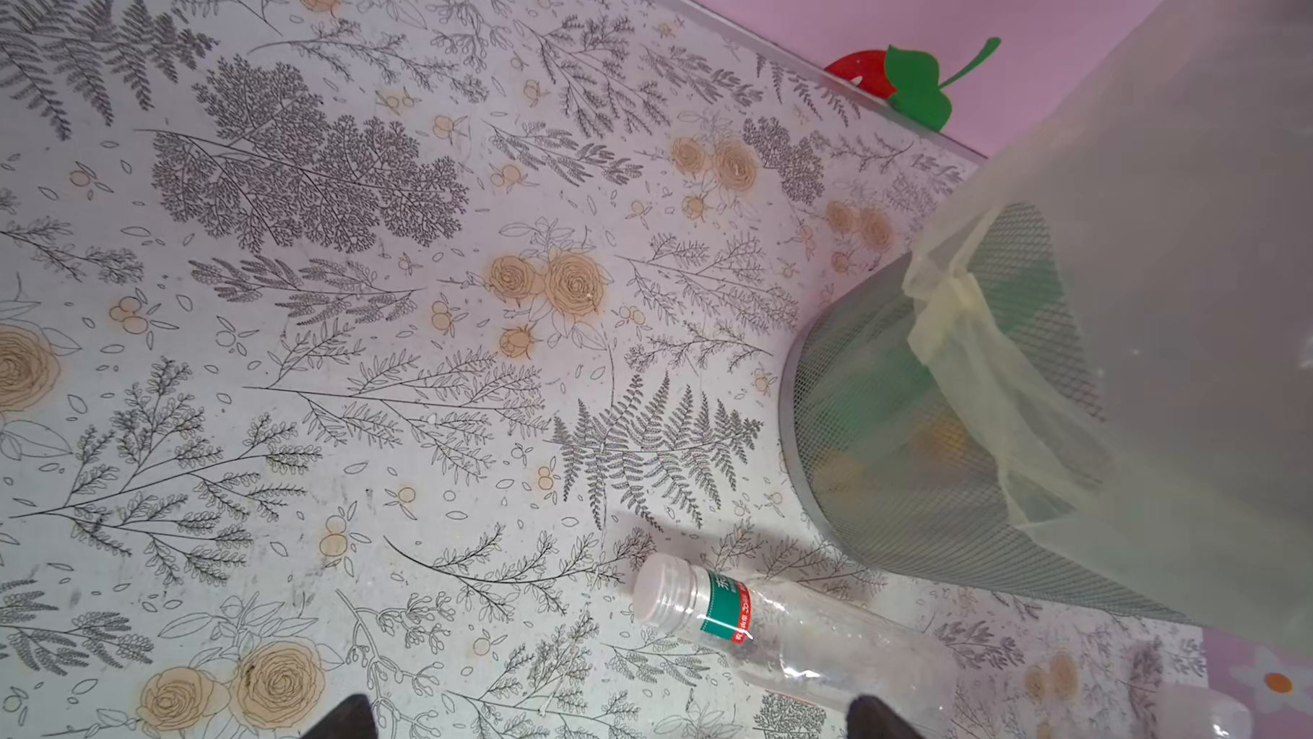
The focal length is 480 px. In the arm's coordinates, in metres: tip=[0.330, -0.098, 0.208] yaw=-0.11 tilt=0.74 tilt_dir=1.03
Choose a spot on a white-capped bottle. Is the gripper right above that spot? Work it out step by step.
White-capped bottle: at (811, 647)
Spot straight below the gripper: (497, 600)
Error right in the picture ≈ 0.165 m
Error up in the picture ≈ -0.024 m
Picture right, in the arm's axes = (cos(yaw), sin(yaw)) = (cos(-0.11), sin(-0.11)) = (0.994, -0.110)
Picture up, in the arm's axes = (-sin(yaw), cos(yaw)) = (0.110, 0.994)
Move = error right × picture right + error up × picture up = 0.165 × (0.994, -0.110) + (-0.024) × (0.110, 0.994) = (0.161, -0.042) m
Target = tip + move = (0.330, -0.098) + (0.161, -0.042) = (0.491, -0.140) m
Distance to move = √(0.161² + (-0.042)²) = 0.166 m
Lined up (within 0.02 m)? 0.166 ≥ 0.02, so no
